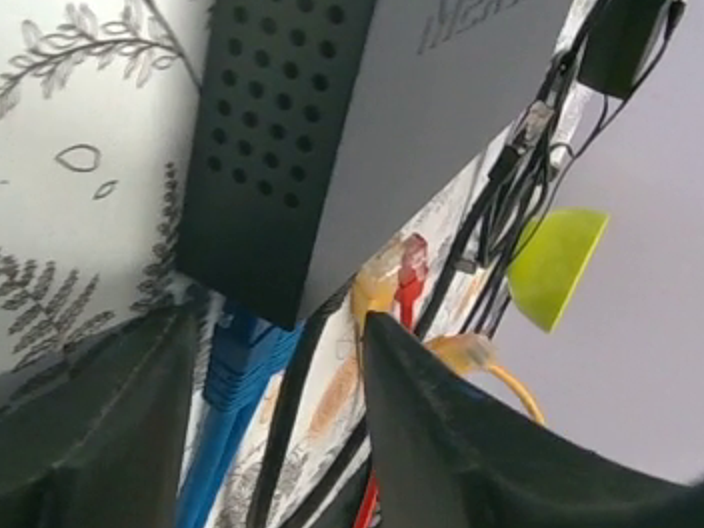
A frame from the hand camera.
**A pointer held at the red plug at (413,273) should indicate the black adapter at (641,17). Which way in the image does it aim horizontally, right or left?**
right

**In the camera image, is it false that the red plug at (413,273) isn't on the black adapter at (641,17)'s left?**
yes

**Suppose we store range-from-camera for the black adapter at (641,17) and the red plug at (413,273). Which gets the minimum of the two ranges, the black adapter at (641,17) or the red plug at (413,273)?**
the red plug

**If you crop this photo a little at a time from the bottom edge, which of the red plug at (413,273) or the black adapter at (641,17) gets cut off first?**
the red plug

